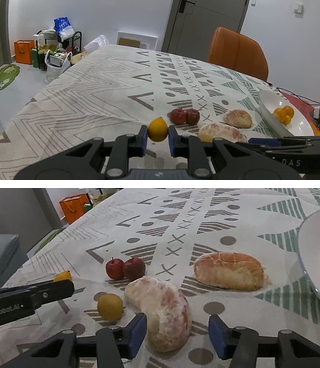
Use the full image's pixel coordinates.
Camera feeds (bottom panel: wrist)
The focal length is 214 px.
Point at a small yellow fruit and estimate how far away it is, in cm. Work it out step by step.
Pixel: (110, 306)
Edges: (108, 321), (112, 293)
Size in pixels = √((112 - 108)² + (321 - 293)²) = 28 px
Actual size ≈ 2.6 cm
Depth = focal length · actual size / size in pixels = 214 · 2.6 / 28 = 19.9 cm
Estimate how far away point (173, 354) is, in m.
0.156
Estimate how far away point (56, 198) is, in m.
2.363
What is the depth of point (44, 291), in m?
0.162
